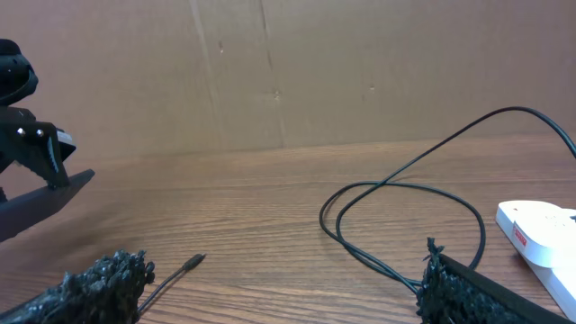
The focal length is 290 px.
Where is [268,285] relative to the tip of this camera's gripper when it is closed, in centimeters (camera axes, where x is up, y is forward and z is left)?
(-10.3, 22.5, 1.8)

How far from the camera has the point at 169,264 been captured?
0.375m

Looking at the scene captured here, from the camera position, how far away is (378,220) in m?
0.389

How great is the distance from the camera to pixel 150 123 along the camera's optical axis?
2.319ft

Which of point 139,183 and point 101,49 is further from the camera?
point 101,49

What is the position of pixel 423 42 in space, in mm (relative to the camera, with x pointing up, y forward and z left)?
(211, 518, -247)

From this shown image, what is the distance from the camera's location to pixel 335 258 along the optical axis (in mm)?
340

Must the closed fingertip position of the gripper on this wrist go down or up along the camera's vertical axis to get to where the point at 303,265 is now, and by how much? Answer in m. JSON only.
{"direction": "down", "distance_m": 0.087}

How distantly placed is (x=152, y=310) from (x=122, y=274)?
282 mm

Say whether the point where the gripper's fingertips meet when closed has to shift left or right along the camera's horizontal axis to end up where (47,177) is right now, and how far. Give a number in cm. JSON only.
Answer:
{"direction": "left", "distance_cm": 23.9}

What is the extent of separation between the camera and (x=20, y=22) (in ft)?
2.177

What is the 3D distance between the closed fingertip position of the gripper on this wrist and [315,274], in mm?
250

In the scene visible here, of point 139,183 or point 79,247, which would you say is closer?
point 79,247

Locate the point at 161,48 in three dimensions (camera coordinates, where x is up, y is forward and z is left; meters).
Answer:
(0.241, 0.622, 0.265)

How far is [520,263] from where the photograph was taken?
0.295m

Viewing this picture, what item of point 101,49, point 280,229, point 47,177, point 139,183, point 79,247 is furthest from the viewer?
point 101,49

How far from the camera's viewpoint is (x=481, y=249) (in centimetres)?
31.5

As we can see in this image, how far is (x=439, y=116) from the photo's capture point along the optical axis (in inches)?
22.29

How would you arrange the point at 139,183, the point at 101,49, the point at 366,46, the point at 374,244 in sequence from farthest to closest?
the point at 101,49, the point at 139,183, the point at 366,46, the point at 374,244

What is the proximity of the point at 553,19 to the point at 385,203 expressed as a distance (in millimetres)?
410

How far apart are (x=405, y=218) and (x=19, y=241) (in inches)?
23.89

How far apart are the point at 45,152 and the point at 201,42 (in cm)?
38.3

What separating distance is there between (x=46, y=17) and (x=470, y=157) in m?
0.918

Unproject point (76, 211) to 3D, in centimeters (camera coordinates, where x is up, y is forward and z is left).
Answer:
(-9.6, 54.0, 38.9)

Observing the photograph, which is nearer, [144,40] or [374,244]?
[374,244]

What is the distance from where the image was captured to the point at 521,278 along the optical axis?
0.917 ft
